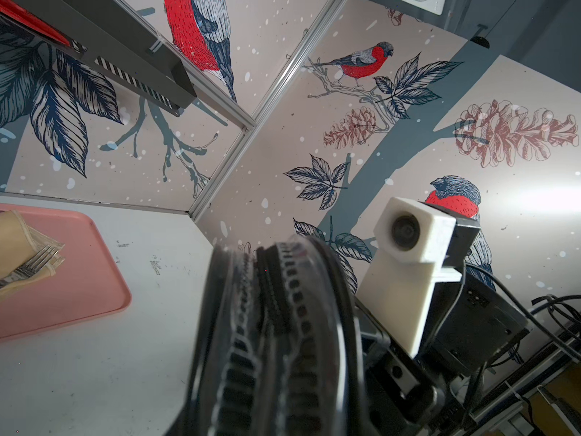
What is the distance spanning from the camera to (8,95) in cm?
39.6

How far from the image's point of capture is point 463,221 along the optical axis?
0.148 meters

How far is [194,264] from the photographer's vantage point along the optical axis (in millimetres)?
724

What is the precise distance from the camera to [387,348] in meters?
0.148

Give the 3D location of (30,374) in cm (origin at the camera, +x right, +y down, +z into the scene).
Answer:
(-33.8, 19.0, 29.0)

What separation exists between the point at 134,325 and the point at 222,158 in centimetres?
64.5

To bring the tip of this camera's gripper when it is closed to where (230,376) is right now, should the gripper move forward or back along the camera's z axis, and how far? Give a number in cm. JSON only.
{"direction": "back", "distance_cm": 3.6}

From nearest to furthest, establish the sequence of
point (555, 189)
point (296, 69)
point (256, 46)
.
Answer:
point (555, 189), point (256, 46), point (296, 69)

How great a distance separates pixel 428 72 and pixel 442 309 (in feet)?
2.536

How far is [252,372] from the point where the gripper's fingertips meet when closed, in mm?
36

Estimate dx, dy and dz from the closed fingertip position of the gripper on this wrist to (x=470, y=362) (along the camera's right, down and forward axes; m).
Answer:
(0.138, 0.049, 0.097)

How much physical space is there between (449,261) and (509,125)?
0.731 meters

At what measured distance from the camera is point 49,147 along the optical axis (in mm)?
491

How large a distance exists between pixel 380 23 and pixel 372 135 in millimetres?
336

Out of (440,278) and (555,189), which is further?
(555,189)

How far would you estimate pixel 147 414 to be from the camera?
356mm

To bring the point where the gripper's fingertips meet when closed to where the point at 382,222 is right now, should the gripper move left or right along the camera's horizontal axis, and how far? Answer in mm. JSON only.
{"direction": "right", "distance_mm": 66}

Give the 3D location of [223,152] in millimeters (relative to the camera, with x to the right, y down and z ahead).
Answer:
(-264, -236, 922)

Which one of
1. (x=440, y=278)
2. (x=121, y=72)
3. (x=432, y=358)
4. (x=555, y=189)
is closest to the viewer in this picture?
(x=440, y=278)

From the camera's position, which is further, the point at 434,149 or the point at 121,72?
the point at 434,149

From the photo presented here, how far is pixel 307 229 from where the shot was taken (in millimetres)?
842

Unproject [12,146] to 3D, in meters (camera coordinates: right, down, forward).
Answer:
(-0.562, -0.135, 0.439)

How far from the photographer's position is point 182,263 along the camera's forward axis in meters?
0.681

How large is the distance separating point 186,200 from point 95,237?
43.2 cm

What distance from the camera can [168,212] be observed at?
86.9cm

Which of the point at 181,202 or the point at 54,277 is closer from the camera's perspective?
the point at 54,277

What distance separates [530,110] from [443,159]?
0.204m
